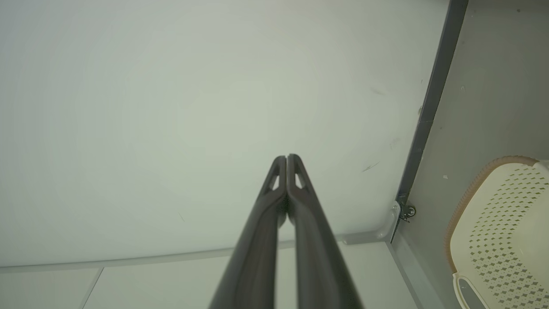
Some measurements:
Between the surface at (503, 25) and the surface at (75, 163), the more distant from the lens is the surface at (75, 163).
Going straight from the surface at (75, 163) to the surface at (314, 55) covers seventy-two centimetres.
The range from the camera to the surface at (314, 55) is fifty centimetres.
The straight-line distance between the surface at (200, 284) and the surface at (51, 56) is seventy-nine centimetres.
